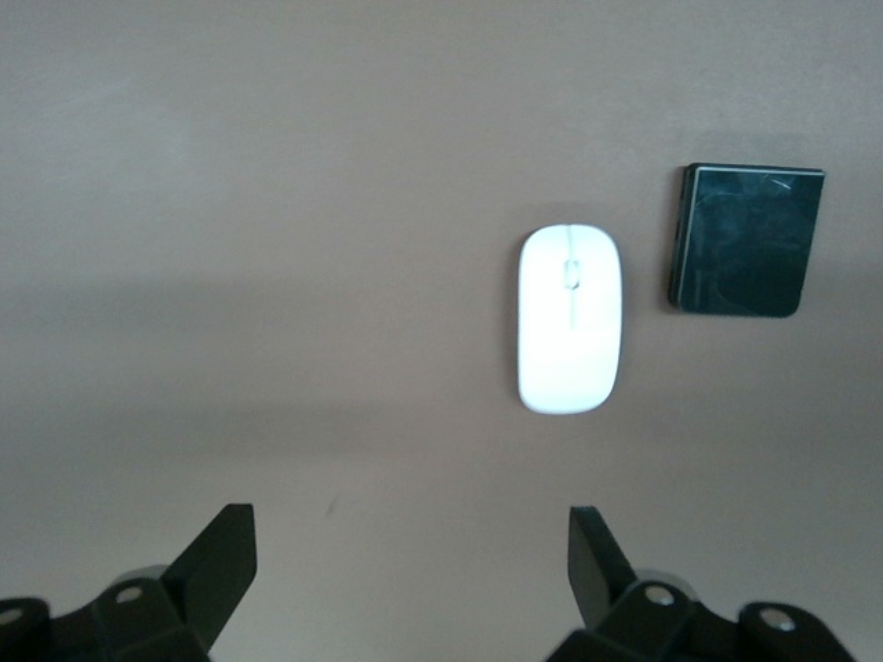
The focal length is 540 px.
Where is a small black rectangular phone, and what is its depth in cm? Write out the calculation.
Pixel: (747, 219)
Opposite edges: (735, 315), (755, 166)
Apparent size = sqrt((755 - 735)^2 + (315 - 166)^2) = 150 px
Actual size ≈ 8.2 cm
Depth = focal length * actual size / apparent size = 540 * 8.2 / 150 = 29.5 cm
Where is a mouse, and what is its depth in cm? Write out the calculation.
Pixel: (569, 265)
Opposite edges: (569, 225), (569, 413)
Apparent size = 413 - 225 = 188 px
Actual size ≈ 10.9 cm
Depth = focal length * actual size / apparent size = 540 * 10.9 / 188 = 31.3 cm
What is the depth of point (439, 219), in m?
0.307
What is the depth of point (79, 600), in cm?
36.7
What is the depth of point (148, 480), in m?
0.346
